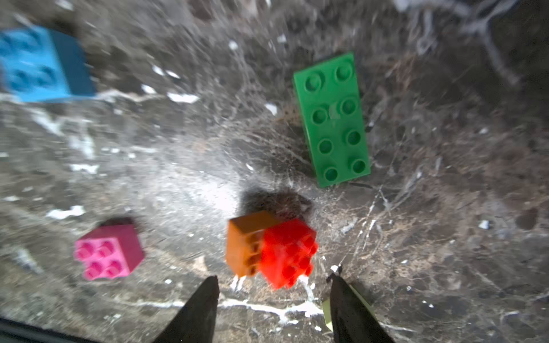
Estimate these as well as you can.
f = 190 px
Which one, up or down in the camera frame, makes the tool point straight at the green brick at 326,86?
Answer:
Up.
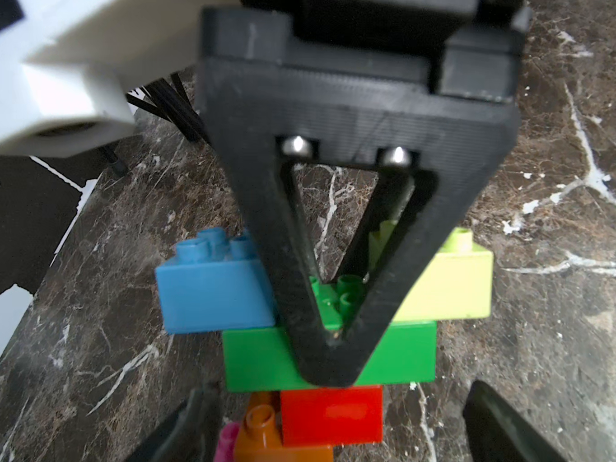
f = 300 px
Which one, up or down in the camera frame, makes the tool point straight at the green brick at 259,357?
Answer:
Up.
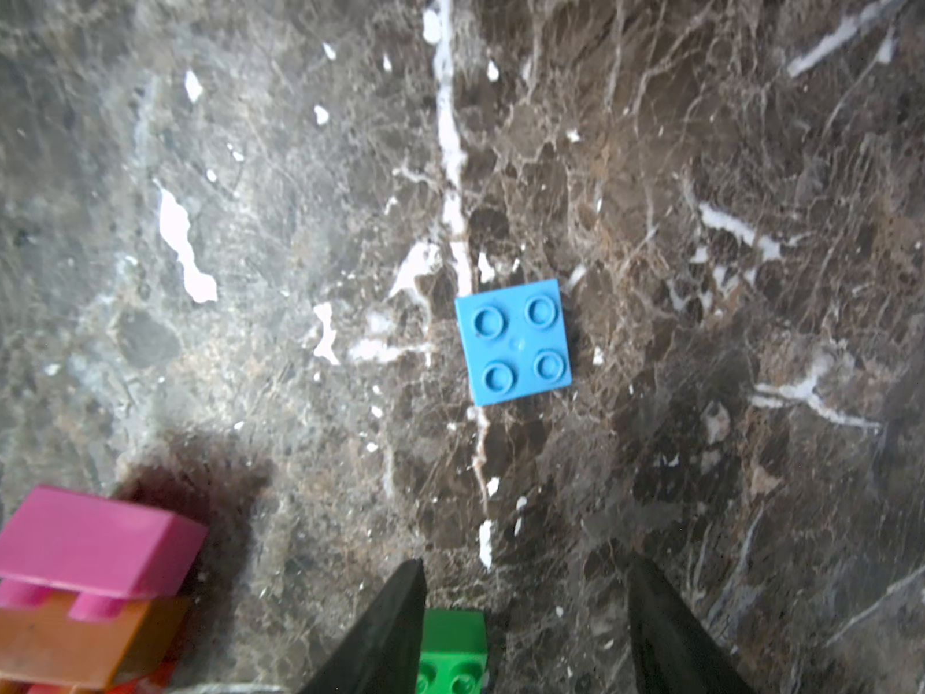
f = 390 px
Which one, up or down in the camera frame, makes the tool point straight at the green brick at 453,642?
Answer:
Down.
